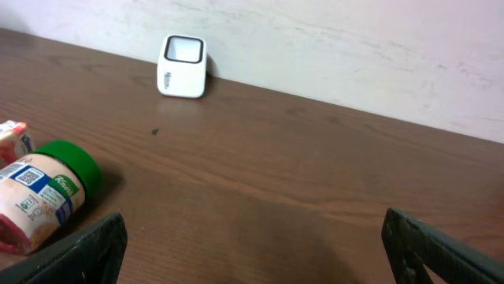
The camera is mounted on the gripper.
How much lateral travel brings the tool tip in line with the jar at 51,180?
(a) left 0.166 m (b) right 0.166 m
(a) left 0.166 m
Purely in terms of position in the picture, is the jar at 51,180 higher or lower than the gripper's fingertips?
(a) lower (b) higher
(b) higher
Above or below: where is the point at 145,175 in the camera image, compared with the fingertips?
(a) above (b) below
(a) above
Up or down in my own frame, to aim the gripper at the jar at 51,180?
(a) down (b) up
(a) down
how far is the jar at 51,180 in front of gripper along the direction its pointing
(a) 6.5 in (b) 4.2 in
(b) 4.2 in
